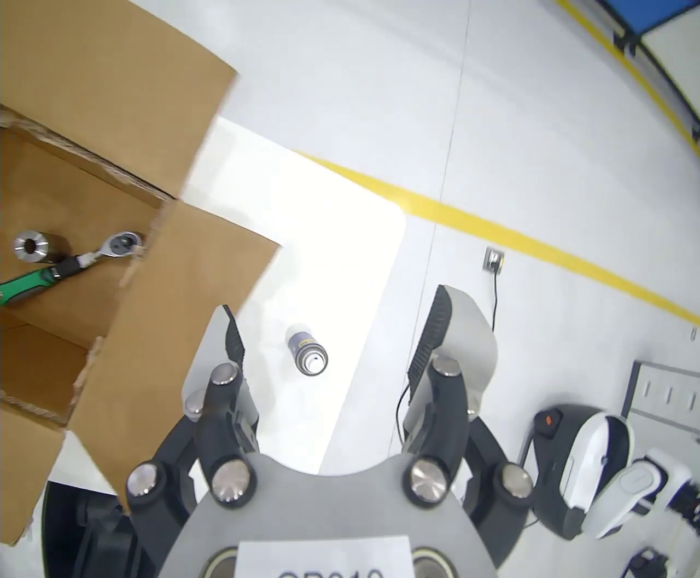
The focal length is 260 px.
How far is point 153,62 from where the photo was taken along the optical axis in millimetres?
204

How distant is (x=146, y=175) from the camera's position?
224 mm

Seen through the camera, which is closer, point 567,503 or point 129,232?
point 129,232

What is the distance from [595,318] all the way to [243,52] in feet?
7.866

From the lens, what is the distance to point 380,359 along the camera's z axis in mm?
1081

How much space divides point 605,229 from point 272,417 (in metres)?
2.311

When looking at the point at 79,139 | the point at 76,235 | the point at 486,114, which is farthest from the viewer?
the point at 486,114

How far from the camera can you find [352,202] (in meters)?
0.449

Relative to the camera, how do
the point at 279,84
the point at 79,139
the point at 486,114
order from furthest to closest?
the point at 486,114, the point at 279,84, the point at 79,139

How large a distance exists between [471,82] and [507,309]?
1.179m

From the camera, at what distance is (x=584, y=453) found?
1.195 metres

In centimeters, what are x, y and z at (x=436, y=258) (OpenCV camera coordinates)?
(42.8, -13.2, 116.6)

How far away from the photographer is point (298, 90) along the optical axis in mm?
1010

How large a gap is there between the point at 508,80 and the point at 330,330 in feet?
5.824

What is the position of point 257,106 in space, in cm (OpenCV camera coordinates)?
(-31.0, -69.2, 97.0)

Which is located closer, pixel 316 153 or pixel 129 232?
pixel 129 232

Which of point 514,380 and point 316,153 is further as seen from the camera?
point 514,380

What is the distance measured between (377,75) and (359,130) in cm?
28.2

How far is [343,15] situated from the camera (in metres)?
1.045

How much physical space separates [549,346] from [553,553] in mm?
1444

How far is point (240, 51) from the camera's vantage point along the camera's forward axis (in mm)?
938

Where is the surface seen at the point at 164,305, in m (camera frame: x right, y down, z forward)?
(-0.160, 0.015, 0.241)

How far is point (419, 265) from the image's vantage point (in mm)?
1131
